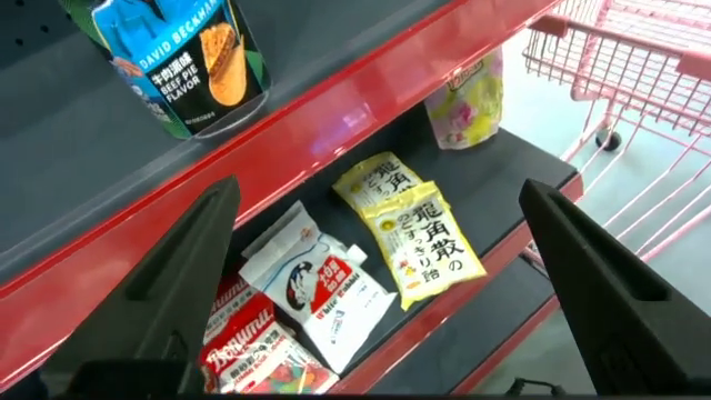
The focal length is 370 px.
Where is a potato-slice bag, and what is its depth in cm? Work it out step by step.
Pixel: (433, 261)
Edges: (385, 258), (458, 227)
Apparent size = √((458 - 385)² + (258 - 227)²) = 79 px
Real size ≈ 12.5 cm
Distance from the camera = focal length · real size / apparent size = 370 · 12.5 / 79 = 58.5 cm
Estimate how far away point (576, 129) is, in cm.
123.8
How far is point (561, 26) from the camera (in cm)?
53.7
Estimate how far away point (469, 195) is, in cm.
64.5
